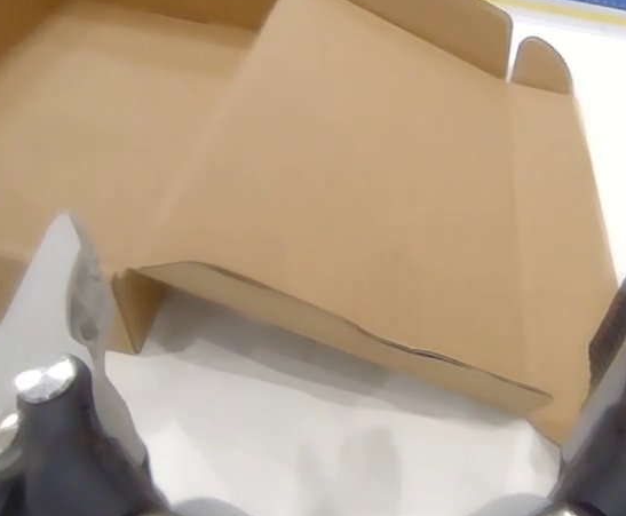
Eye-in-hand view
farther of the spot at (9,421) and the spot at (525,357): the spot at (525,357)
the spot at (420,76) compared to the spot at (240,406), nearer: the spot at (240,406)
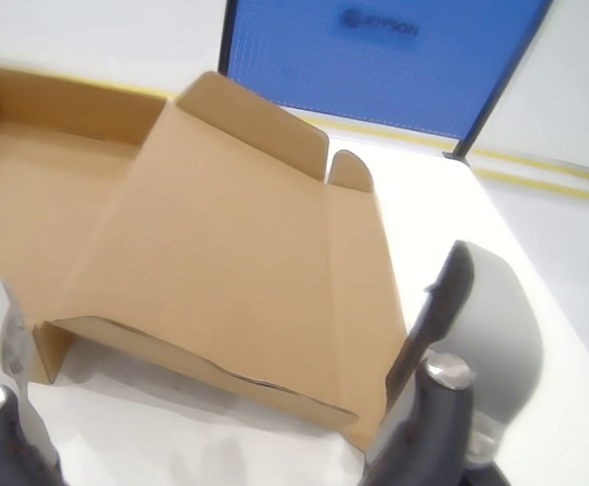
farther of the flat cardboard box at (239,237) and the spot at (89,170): the spot at (89,170)
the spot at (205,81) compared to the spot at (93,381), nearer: the spot at (93,381)
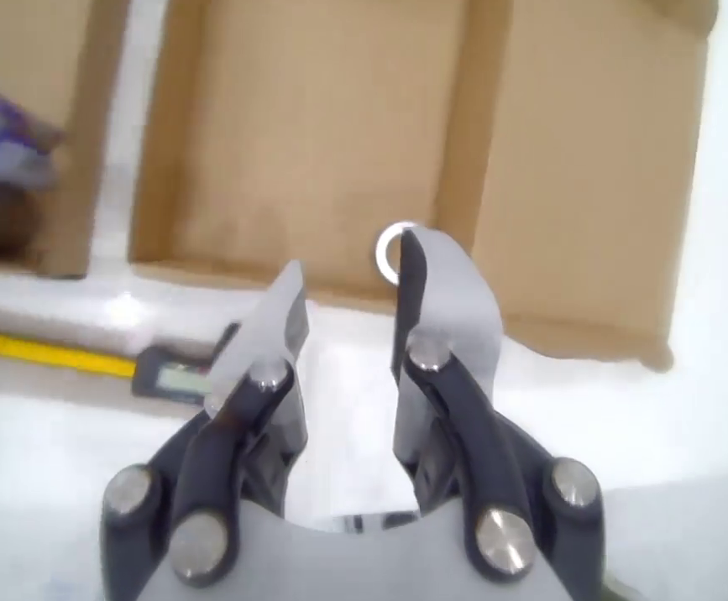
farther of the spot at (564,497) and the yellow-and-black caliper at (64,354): the yellow-and-black caliper at (64,354)
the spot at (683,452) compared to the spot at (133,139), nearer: the spot at (133,139)
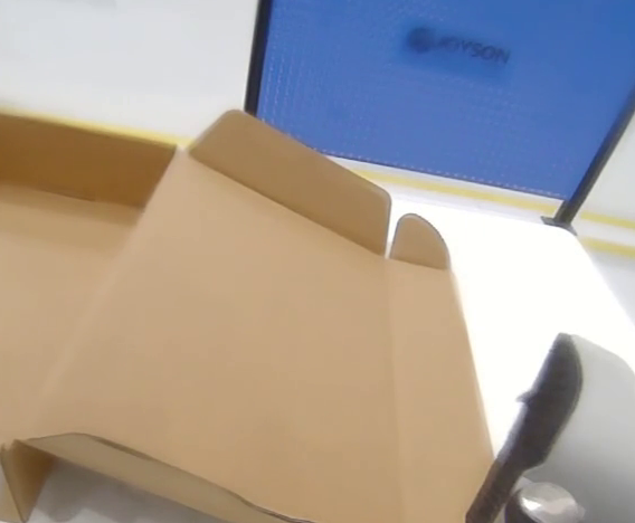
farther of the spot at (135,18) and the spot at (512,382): the spot at (135,18)
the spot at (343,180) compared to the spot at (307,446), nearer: the spot at (307,446)
